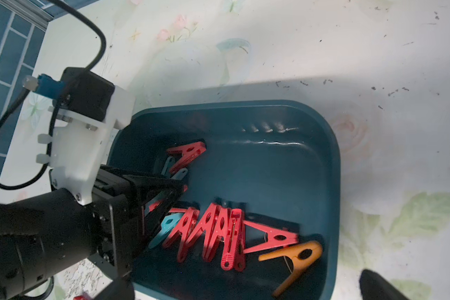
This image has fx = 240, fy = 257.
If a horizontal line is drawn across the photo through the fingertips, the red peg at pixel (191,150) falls above it.
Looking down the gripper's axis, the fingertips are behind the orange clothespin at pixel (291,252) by 0.09 metres.
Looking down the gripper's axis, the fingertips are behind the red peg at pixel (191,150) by 0.20 metres.
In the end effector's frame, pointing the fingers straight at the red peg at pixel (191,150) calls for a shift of 0.06 metres to the left and 0.04 metres down.
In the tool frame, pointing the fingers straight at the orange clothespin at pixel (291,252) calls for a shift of 0.04 metres to the right and 0.08 metres down.
